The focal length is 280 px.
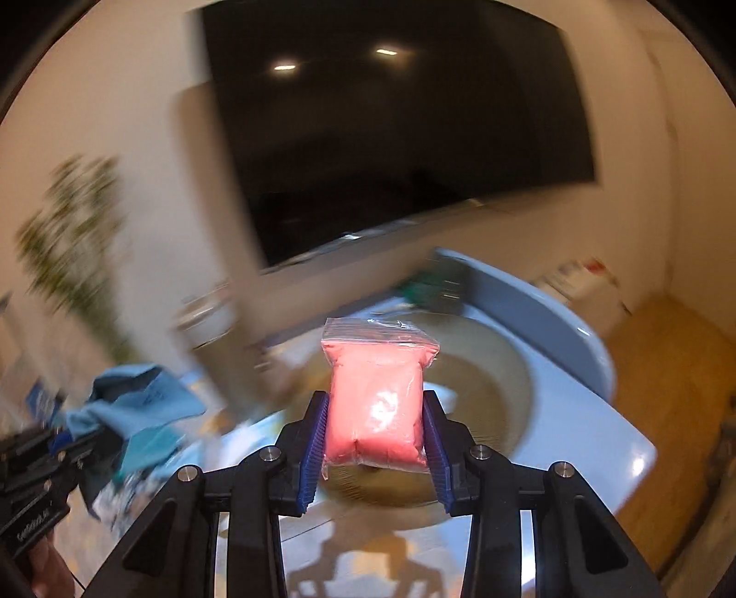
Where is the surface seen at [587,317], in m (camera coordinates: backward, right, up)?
(-1.042, 1.008, 0.039)

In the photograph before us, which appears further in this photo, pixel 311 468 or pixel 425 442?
pixel 425 442

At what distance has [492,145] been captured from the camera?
454 mm

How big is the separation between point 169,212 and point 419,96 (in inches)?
19.87

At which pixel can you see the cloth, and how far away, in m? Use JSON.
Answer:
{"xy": [138, 400], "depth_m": 0.122}

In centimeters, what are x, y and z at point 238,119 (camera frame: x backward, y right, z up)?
(-31.4, -20.4, 31.7)

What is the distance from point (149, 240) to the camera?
0.410 metres

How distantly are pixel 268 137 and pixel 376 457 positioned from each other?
1.459ft

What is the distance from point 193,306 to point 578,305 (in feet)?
3.497

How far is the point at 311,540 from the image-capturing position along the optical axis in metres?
0.218

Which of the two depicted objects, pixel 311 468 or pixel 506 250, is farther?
pixel 506 250

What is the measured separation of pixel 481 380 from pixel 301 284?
1.304 feet

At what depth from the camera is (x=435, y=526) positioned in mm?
211

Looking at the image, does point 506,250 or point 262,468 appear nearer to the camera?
point 262,468

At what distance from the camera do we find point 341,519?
236 millimetres

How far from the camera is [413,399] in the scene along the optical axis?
0.373 feet

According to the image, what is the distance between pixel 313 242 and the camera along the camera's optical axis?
439mm

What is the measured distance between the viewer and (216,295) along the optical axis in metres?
0.268
